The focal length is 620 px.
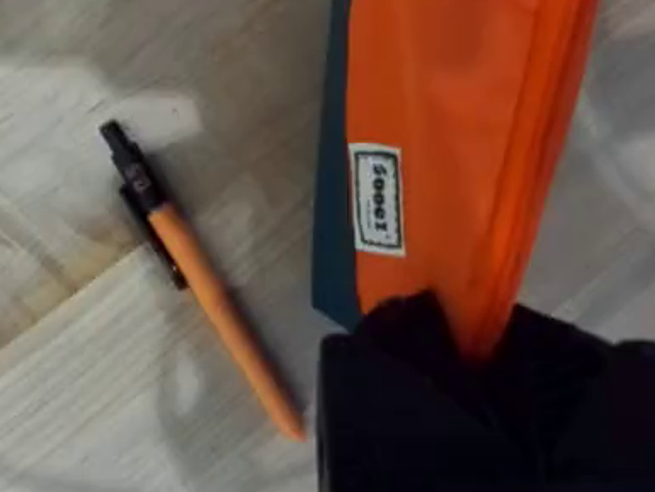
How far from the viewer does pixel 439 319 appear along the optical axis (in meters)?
0.175

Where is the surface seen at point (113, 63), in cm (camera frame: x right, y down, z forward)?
(-7.4, -6.2, 21.2)

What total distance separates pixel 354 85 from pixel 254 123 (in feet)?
0.145

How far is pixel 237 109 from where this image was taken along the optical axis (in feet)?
0.746

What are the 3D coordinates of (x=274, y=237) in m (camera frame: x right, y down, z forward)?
(-0.021, -0.003, 0.241)

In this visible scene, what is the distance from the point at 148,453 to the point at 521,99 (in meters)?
0.190

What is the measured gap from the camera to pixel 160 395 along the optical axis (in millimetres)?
241

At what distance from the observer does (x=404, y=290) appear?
0.654ft

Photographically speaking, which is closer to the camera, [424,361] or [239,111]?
[424,361]

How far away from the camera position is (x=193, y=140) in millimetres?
225

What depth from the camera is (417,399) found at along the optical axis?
14.2cm

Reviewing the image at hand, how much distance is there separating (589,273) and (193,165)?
0.608 ft

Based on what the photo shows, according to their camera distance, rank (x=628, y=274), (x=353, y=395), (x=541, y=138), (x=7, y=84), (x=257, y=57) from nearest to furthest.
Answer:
(x=353, y=395)
(x=541, y=138)
(x=7, y=84)
(x=257, y=57)
(x=628, y=274)

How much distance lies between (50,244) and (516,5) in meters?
0.169

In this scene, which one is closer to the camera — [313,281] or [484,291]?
[484,291]

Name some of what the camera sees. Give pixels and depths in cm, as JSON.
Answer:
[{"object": "pen", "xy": [206, 298], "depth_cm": 23.0}]

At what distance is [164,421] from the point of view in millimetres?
244

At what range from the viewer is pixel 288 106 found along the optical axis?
0.233 metres
